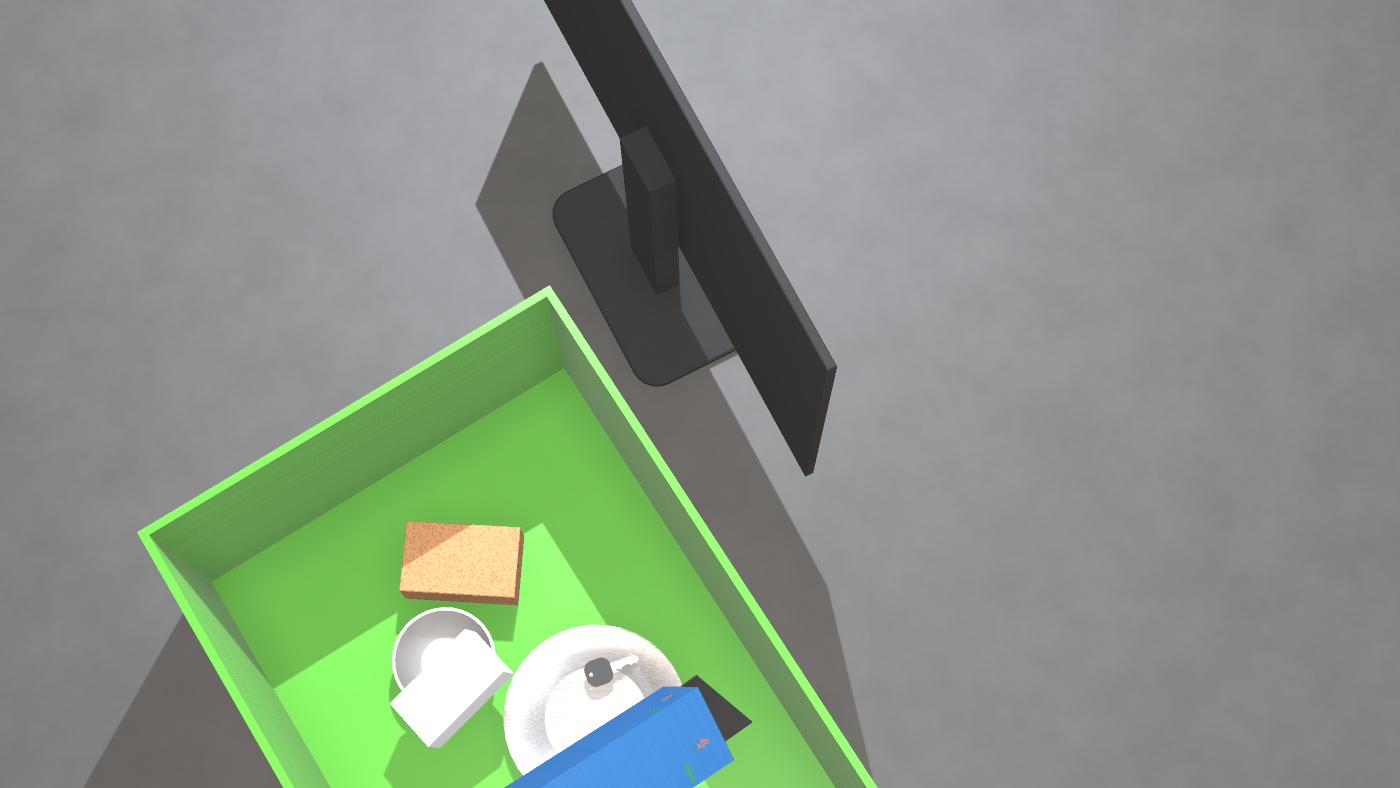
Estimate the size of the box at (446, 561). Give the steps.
True span ≈ 10.8 cm
Opposite edges: (403, 559), (521, 566)
Span in pixels = sqrt((521 - 403)^2 + (566 - 559)^2) = 118 px
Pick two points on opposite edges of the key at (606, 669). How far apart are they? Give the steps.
True span ≈ 4.9 cm
Opposite edges: (586, 676), (637, 659)
Span in pixels = sqrt((637 - 586)^2 + (676 - 659)^2) = 54 px
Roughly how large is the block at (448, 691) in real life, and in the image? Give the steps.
True span ≈ 9.9 cm
Opposite edges: (412, 728), (491, 649)
Span in pixels = sqrt((491 - 412)^2 + (728 - 649)^2) = 112 px
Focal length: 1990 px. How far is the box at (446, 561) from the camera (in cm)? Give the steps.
Distance = focal length * true span / span in pixels = 1990 * 10.8 / 118 = 182.1 cm
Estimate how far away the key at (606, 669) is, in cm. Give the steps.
Distance = focal length * true span / span in pixels = 1990 * 4.9 / 54 = 180.6 cm
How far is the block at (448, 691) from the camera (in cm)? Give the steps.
Distance = focal length * true span / span in pixels = 1990 * 9.9 / 112 = 175.9 cm
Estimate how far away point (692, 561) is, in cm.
183.0
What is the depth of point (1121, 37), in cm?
200.4
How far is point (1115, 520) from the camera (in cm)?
187.0
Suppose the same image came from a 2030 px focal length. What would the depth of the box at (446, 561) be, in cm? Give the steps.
Distance = focal length * true span / span in pixels = 2030 * 10.8 / 118 = 185.8 cm
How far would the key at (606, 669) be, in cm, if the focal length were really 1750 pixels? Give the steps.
Distance = focal length * true span / span in pixels = 1750 * 4.9 / 54 = 158.8 cm
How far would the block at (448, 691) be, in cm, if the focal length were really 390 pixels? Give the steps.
Distance = focal length * true span / span in pixels = 390 * 9.9 / 112 = 34.5 cm
